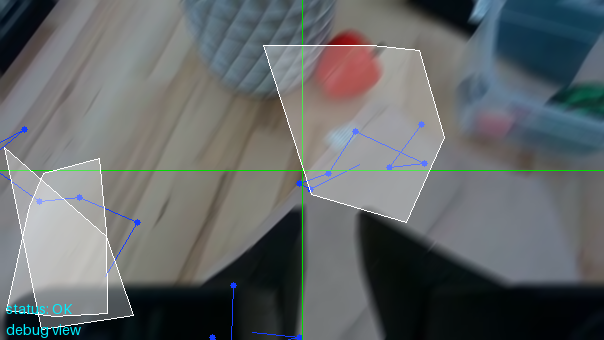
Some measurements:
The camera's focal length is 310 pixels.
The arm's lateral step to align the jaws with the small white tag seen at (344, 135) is 0.03 m right.
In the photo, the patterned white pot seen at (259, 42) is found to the left of the gripper.
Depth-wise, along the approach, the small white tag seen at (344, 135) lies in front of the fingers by 0.19 m.
